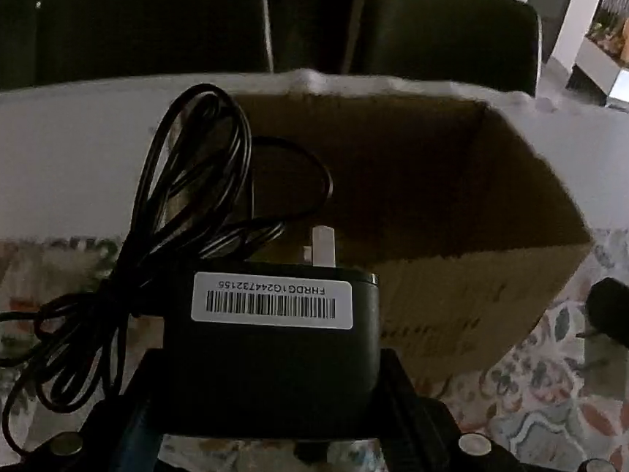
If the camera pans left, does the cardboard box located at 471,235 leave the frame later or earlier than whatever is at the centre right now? Earlier
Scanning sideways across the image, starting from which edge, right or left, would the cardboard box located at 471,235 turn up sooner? Right
